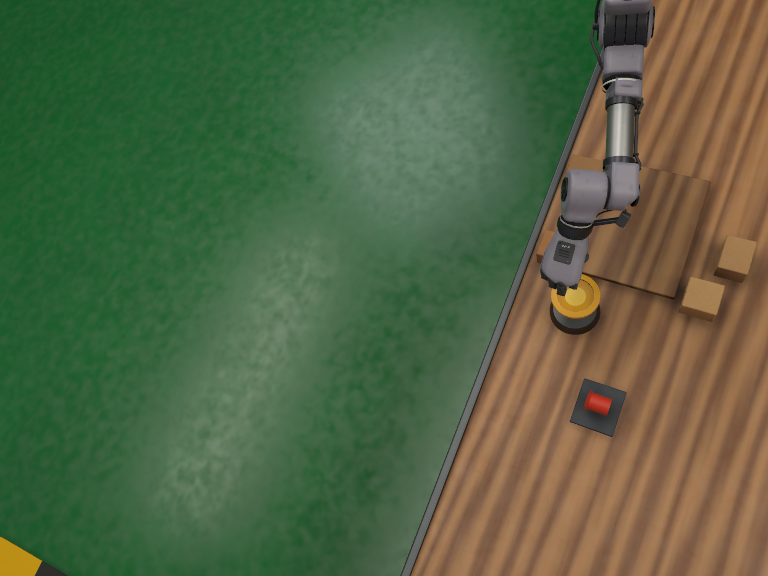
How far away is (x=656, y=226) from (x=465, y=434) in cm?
63.5

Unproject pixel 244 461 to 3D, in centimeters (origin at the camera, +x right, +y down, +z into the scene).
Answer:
(-49.0, 60.9, 242.1)

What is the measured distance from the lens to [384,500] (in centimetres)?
225.8

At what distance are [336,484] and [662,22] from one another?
1691mm

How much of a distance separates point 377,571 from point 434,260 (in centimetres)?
107.9

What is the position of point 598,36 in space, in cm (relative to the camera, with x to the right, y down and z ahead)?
(39.1, -45.9, 125.8)

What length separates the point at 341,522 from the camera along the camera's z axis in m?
2.265

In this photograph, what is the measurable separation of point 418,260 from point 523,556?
134.0 cm

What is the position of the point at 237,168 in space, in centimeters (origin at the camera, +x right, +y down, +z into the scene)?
(-61.8, -50.4, 290.9)

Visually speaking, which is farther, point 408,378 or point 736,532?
point 408,378

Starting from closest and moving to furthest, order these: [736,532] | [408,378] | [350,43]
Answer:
1. [736,532]
2. [408,378]
3. [350,43]

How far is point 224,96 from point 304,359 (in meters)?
1.319

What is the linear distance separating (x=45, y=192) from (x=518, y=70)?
2144 millimetres

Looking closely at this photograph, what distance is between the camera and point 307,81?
9.828 ft

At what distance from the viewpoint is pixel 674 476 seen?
1372 mm

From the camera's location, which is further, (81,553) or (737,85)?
(81,553)

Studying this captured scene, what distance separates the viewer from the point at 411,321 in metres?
2.468

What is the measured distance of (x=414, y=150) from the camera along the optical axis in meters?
2.734

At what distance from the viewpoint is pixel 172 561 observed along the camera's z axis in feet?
7.709

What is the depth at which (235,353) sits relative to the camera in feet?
8.489

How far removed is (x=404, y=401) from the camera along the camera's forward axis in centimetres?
236.5

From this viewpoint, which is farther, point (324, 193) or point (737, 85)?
point (324, 193)

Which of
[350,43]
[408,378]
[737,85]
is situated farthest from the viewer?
[350,43]
